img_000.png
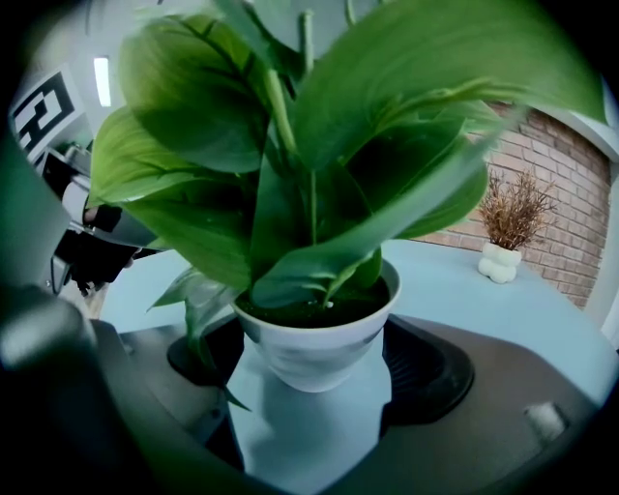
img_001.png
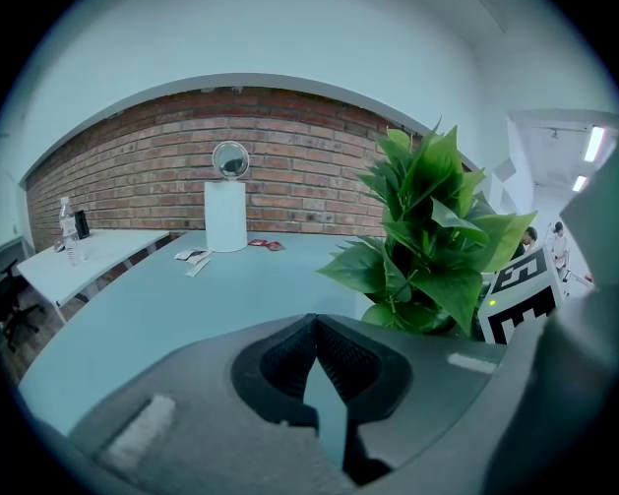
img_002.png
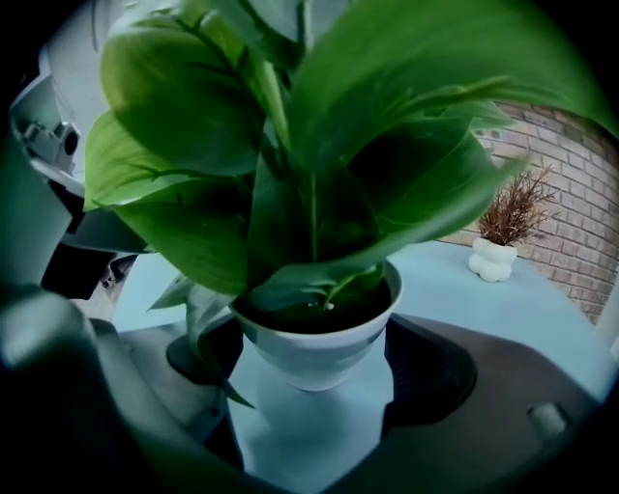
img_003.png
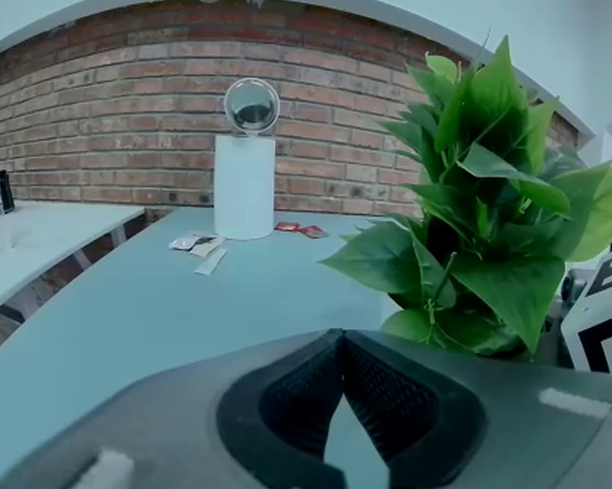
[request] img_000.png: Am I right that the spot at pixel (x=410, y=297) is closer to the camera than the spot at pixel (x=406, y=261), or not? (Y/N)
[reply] Y
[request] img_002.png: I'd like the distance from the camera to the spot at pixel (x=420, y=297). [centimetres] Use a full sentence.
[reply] Along the camera's viewing axis, the spot at pixel (x=420, y=297) is 18.1 cm out.
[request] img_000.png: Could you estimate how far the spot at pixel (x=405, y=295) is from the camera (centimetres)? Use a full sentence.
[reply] The distance from the camera to the spot at pixel (x=405, y=295) is 20.2 cm.
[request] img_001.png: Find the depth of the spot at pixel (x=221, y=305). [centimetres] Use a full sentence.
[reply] The estimated depth of the spot at pixel (x=221, y=305) from the camera is 23.3 cm.
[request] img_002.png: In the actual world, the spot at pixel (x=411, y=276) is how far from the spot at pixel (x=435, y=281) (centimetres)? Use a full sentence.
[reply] The straight-line distance between the spot at pixel (x=411, y=276) and the spot at pixel (x=435, y=281) is 4.6 cm.
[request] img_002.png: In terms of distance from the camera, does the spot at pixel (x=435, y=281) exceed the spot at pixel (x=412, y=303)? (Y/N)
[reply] Y
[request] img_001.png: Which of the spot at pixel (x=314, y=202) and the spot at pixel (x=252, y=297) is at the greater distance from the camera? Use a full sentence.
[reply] As for the spot at pixel (x=314, y=202) and the spot at pixel (x=252, y=297), the farther away is the spot at pixel (x=314, y=202).
